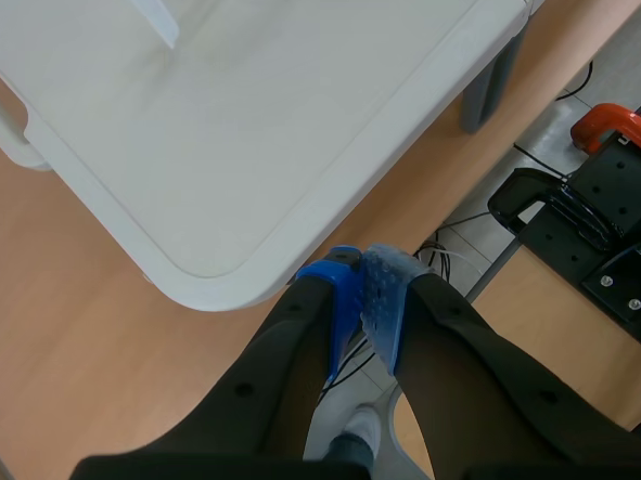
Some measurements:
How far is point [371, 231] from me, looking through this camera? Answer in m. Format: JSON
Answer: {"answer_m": 0.47}
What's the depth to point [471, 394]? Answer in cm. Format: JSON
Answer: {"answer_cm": 8}
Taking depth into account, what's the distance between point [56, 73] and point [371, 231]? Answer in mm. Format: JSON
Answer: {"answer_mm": 317}
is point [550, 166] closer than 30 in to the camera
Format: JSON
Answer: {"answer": false}
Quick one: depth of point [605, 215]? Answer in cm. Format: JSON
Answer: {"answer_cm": 39}
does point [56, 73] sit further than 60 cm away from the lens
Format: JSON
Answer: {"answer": false}
